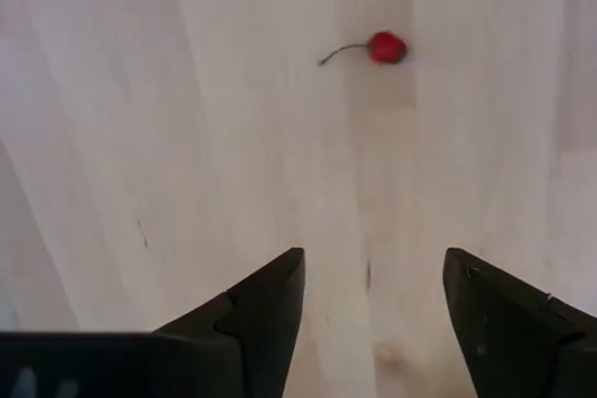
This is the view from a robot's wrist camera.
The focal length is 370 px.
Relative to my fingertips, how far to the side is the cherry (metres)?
0.016 right
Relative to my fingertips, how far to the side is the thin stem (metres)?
0.001 left
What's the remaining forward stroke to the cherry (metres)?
0.143
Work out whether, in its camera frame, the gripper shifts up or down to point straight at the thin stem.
up
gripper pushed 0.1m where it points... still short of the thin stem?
Yes
